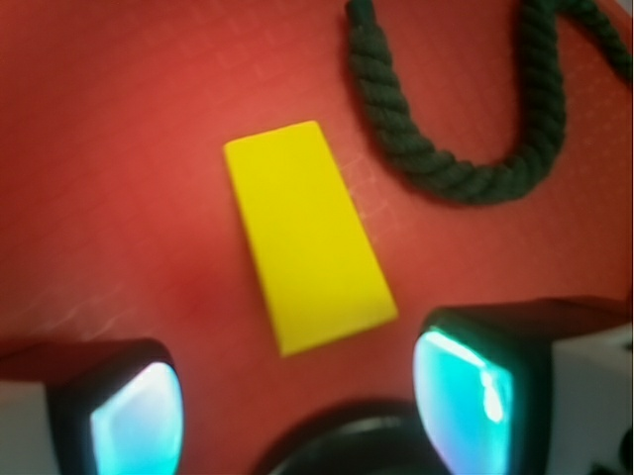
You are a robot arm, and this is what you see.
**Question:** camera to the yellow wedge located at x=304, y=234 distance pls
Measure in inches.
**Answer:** 3.2 inches.

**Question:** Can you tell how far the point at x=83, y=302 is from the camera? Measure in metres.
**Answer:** 0.089 metres.

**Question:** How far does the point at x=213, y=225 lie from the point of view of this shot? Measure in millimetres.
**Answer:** 93 millimetres.

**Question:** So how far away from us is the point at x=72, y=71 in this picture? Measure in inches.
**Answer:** 3.4 inches.

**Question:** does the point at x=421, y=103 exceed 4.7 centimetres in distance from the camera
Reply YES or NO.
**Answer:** YES.

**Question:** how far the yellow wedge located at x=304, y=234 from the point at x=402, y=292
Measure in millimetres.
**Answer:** 41 millimetres.

